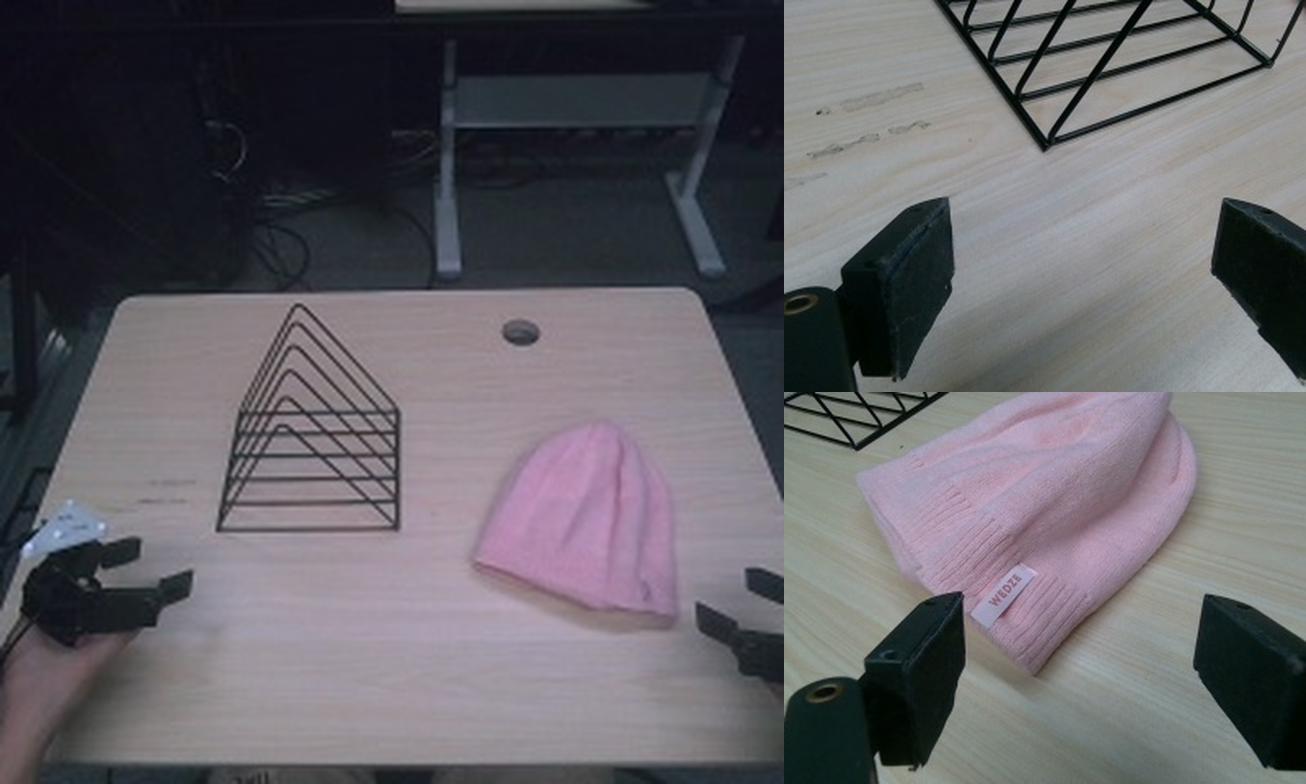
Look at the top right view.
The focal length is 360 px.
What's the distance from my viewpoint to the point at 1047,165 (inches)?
Roughly 6.7 inches.
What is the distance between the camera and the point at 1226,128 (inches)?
Roughly 8.1 inches.
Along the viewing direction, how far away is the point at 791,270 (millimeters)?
Roughly 127 millimeters.
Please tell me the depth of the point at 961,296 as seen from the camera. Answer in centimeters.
Roughly 13.1 centimeters.
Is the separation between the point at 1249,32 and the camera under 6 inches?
No.
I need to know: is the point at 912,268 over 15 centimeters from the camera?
No.
